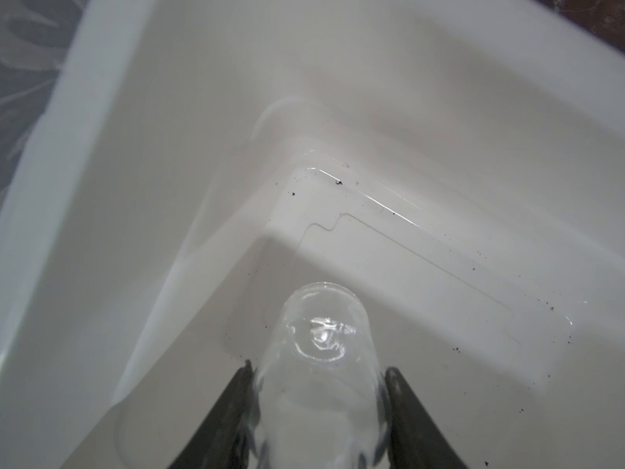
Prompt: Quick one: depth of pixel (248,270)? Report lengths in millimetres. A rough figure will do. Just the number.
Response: 237

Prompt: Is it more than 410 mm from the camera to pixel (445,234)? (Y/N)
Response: N

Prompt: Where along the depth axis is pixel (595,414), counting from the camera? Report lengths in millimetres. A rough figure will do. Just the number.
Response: 227

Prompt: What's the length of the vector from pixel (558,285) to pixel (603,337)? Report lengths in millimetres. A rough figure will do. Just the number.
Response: 59

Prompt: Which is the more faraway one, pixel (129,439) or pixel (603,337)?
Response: pixel (129,439)

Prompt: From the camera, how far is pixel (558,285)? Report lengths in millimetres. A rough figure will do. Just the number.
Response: 220

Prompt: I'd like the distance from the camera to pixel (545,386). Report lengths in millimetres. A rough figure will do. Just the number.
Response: 229

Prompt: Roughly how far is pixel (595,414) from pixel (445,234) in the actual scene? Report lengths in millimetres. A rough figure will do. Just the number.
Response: 203

